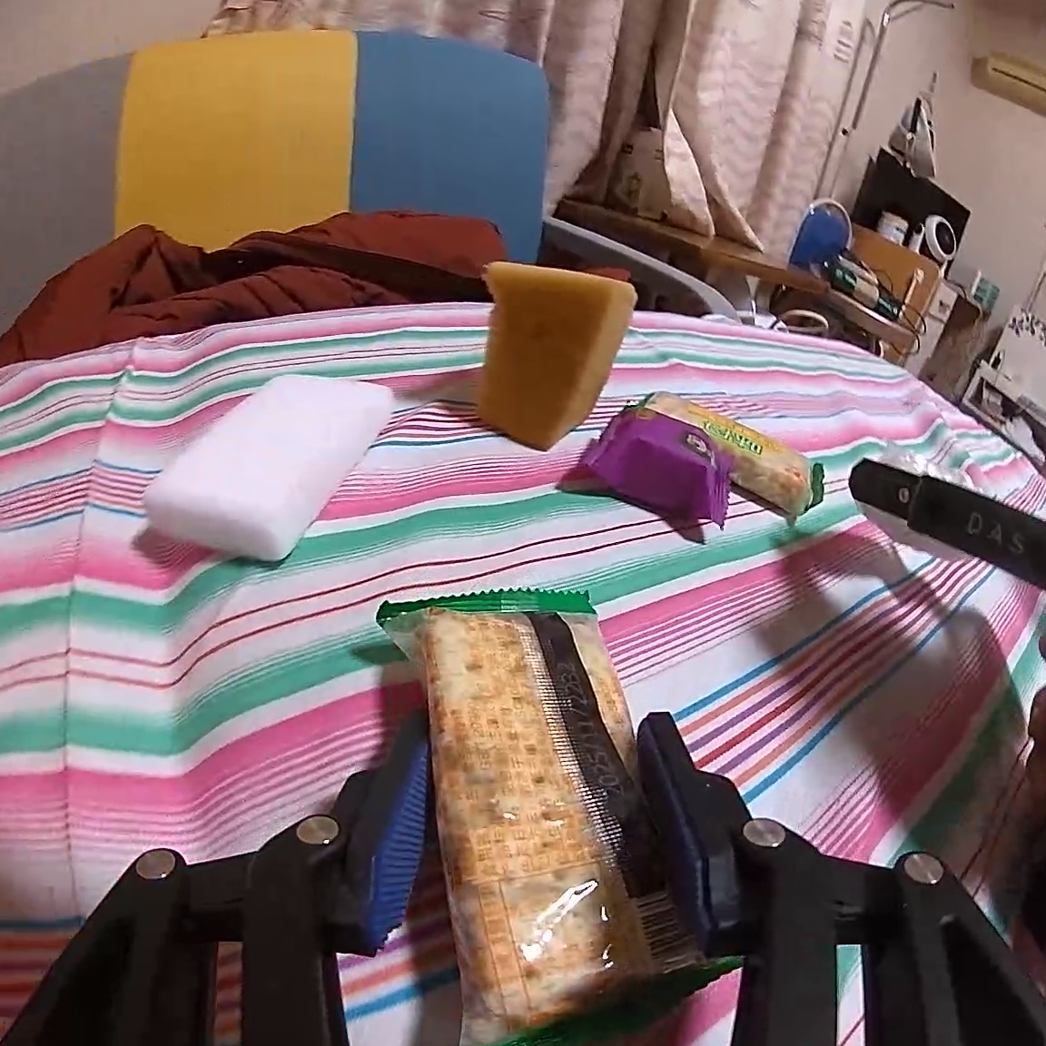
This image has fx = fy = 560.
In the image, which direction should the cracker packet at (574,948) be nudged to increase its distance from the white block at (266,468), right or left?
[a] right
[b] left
[a] right
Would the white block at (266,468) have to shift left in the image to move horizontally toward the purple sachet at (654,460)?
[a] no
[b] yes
[a] no
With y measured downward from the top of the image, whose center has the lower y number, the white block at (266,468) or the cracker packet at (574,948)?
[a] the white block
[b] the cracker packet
[a] the white block
